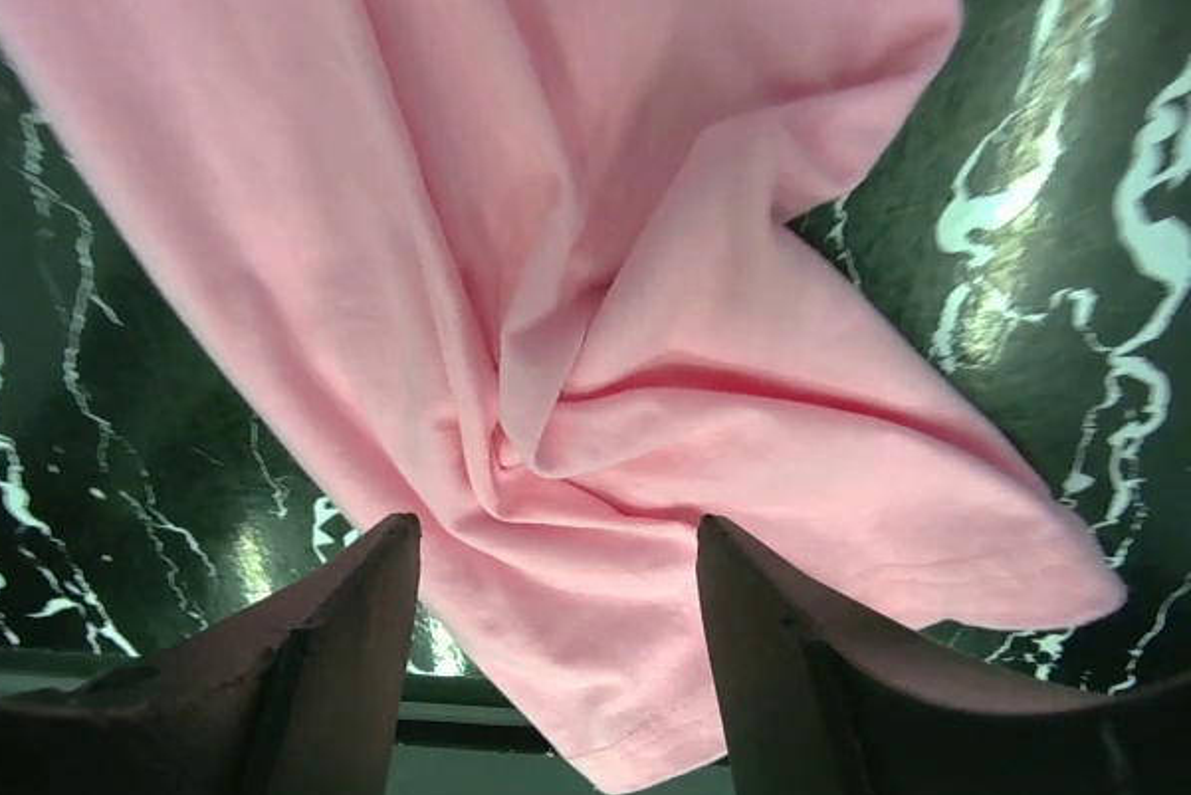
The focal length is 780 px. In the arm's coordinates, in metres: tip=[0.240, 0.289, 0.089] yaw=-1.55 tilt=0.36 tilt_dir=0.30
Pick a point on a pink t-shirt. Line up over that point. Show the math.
Pink t-shirt: at (617, 328)
Where the gripper would land: (582, 389)
Error right in the picture ≈ 0.008 m
Error up in the picture ≈ 0.018 m
Picture right, in the arm's axes = (cos(yaw), sin(yaw)) = (cos(-1.55), sin(-1.55)) = (0.021, -1.000)
Picture up, in the arm's axes = (-sin(yaw), cos(yaw)) = (1.000, 0.021)
Move = error right × picture right + error up × picture up = 0.008 × (0.021, -1.000) + 0.018 × (1.000, 0.021) = (0.018, -0.008) m
Goal = tip + move = (0.240, 0.289) + (0.018, -0.008) = (0.258, 0.281) m
Length of the move = √(0.018² + (-0.008)²) = 0.01970 m
Lined up before the move (within 0.02 m)? 0.01970 < 0.02, so yes
